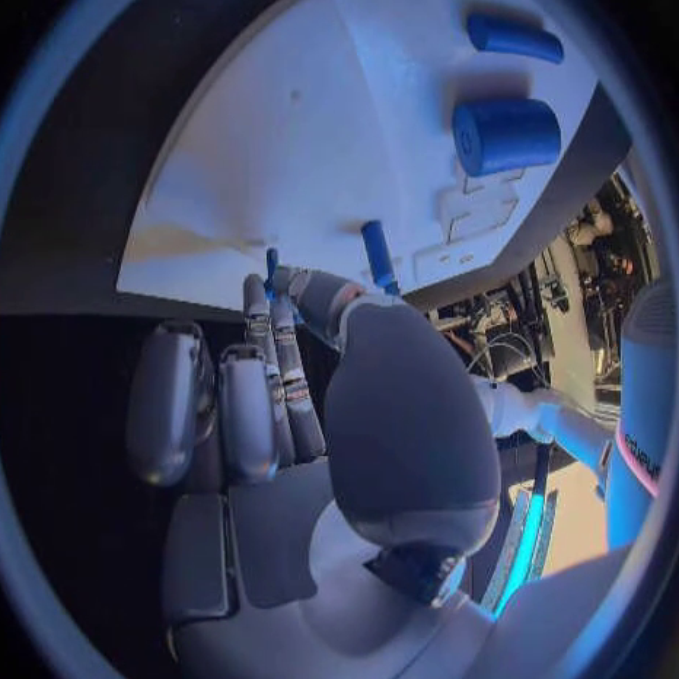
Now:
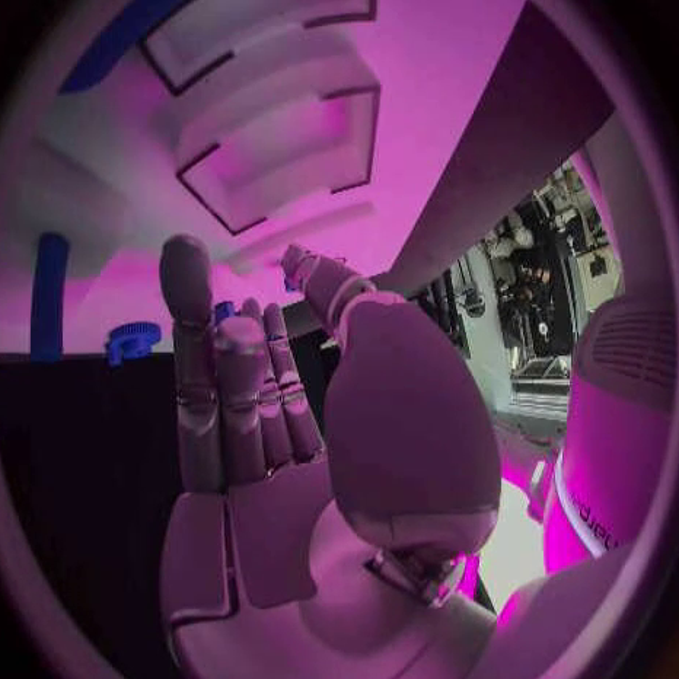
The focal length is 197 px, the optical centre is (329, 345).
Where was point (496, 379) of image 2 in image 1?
[578, 384]
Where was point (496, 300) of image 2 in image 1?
[580, 295]
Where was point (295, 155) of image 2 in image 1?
[483, 214]
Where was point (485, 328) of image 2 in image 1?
[570, 325]
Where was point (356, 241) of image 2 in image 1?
[480, 244]
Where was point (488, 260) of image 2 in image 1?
[571, 248]
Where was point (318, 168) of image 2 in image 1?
[488, 218]
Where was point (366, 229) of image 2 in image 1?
[487, 237]
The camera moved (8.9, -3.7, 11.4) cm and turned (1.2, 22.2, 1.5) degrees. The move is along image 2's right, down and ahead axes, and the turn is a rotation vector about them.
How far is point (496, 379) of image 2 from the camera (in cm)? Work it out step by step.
In image 1: (578, 384)
Lens distortion: too large to triangulate
Depth by eye ≈ 230.6 cm
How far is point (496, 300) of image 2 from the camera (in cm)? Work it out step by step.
In image 1: (580, 295)
Lens distortion: too large to triangulate
Depth by eye ≈ 226.4 cm
